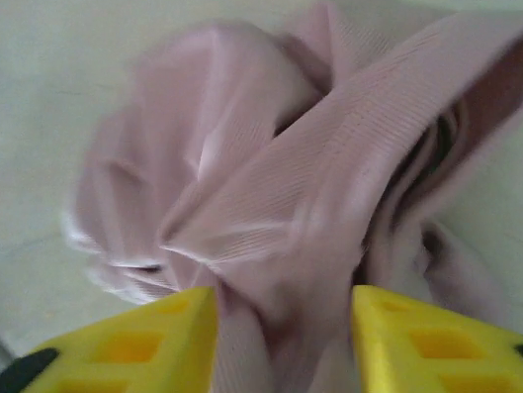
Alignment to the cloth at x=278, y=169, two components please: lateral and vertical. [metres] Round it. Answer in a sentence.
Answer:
For the TCP to aim directly at the cloth at x=278, y=169, the required in-plane correction is 0.00 metres left and 0.01 metres up.
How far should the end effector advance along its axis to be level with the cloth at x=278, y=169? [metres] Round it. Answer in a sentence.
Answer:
The remaining forward travel before the fingers are even with the cloth at x=278, y=169 is 0.05 metres.
